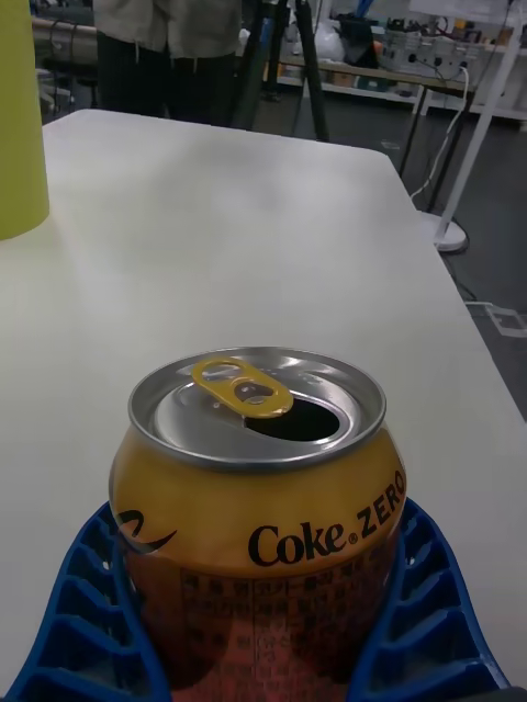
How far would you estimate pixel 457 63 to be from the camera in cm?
225.9

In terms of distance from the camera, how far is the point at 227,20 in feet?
4.803

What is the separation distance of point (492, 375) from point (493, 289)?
209.2cm

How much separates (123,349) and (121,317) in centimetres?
4.0

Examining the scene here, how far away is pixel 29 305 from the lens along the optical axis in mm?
336

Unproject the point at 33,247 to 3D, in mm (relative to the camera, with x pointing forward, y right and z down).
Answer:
(407, -217, -101)

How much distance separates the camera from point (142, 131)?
76.4 cm

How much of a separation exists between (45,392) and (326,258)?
0.307 m

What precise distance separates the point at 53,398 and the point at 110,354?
0.167 ft

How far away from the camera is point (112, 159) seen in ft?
2.064

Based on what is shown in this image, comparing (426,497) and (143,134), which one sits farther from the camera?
(143,134)

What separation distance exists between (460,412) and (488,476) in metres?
0.052

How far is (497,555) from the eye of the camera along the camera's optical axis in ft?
0.715

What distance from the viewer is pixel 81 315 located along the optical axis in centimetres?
33.4

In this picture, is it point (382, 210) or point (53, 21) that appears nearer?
point (382, 210)

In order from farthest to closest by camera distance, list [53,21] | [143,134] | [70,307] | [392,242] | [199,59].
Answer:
[53,21] → [199,59] → [143,134] → [392,242] → [70,307]

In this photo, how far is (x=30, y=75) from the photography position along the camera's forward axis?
375 mm

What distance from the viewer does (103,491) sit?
221mm

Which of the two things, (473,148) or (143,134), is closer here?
(143,134)

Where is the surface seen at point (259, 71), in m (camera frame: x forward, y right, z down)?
(1.329, -0.007, -0.876)

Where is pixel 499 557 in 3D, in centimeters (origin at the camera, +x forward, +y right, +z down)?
(21.7, 12.1, 10.4)

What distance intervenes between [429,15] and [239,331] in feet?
9.200

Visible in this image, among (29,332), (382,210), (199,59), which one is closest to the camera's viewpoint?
(29,332)
